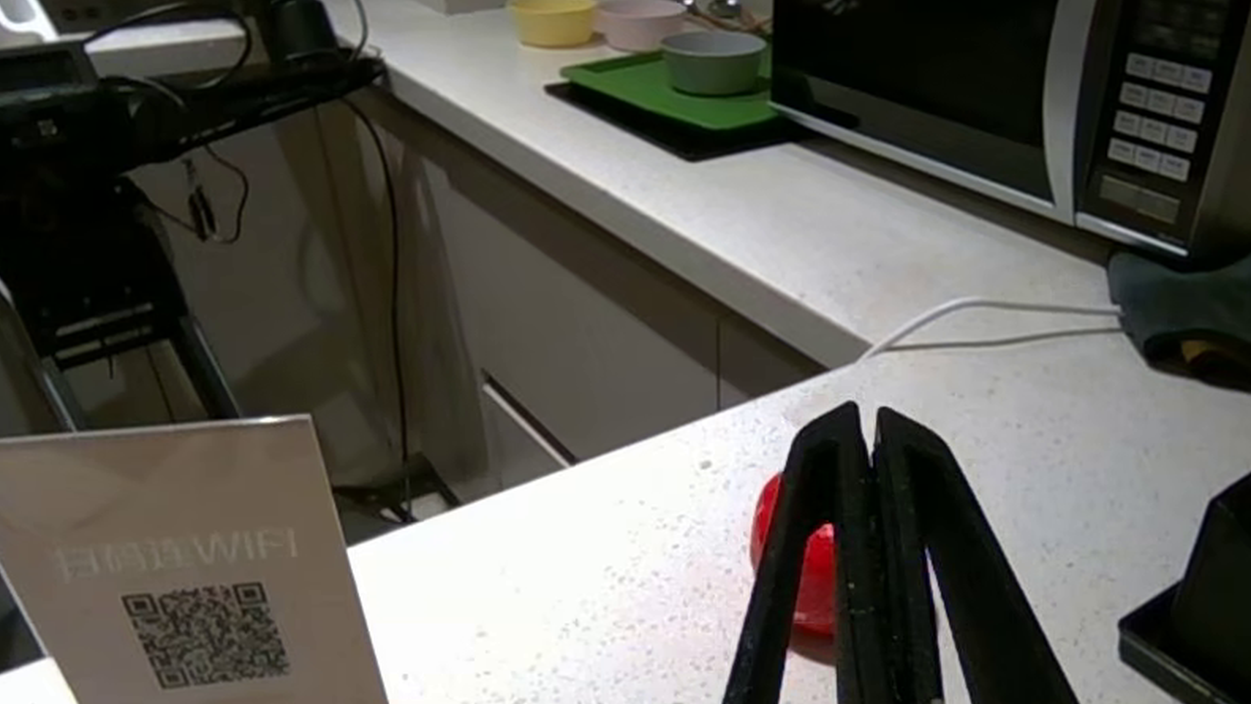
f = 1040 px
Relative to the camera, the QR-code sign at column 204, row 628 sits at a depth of 34.5 cm.
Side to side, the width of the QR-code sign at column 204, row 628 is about 4.3 cm.
